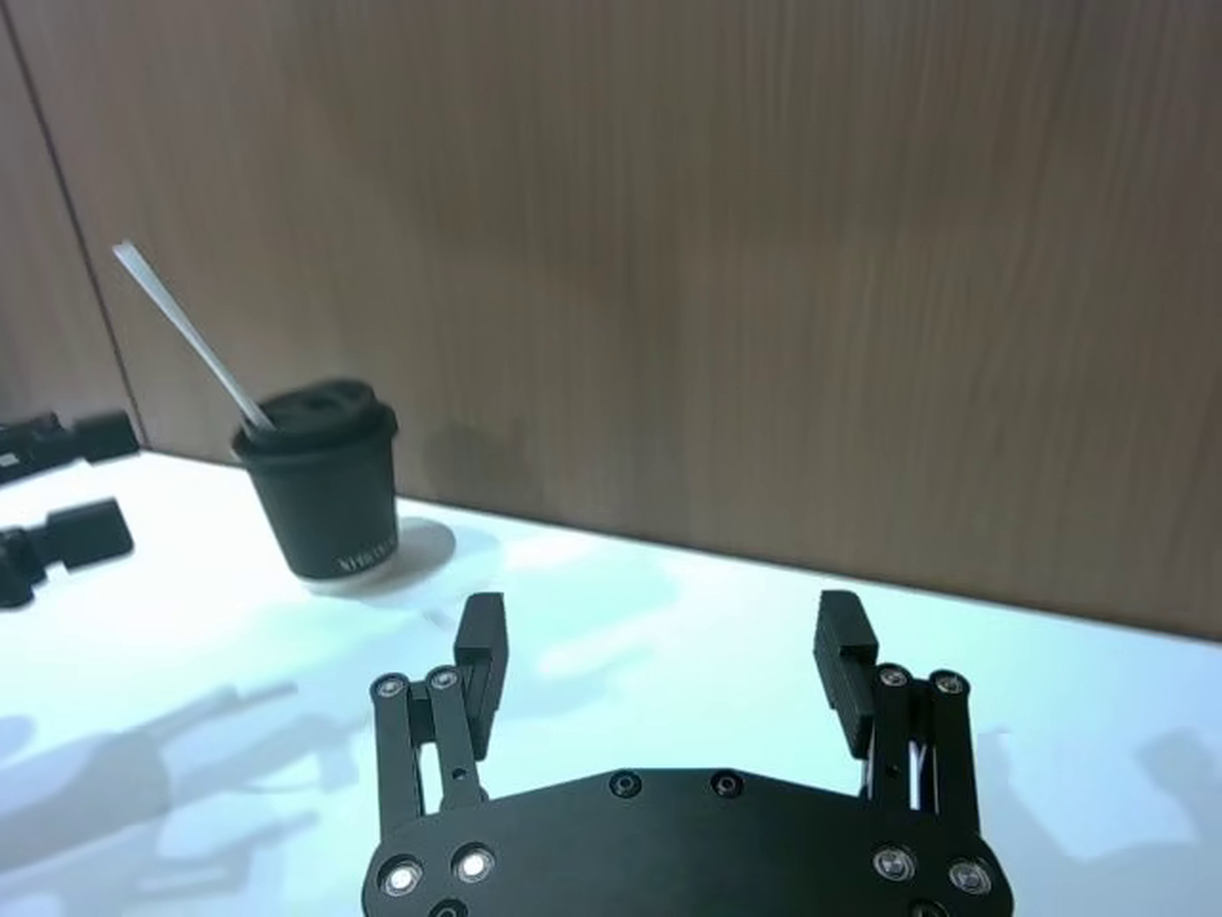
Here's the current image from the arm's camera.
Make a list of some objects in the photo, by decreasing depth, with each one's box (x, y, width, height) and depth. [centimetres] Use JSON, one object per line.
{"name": "black coffee cup", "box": [231, 380, 168, 201], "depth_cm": 39.1}
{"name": "white straw", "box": [113, 241, 160, 189], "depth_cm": 31.9}

